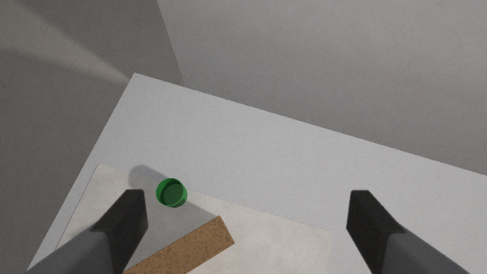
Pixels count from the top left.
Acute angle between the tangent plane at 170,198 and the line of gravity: 90°
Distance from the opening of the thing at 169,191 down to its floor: 4.7cm
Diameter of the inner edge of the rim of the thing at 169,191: 4.8cm
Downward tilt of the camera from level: 69°
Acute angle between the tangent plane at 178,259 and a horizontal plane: 0°
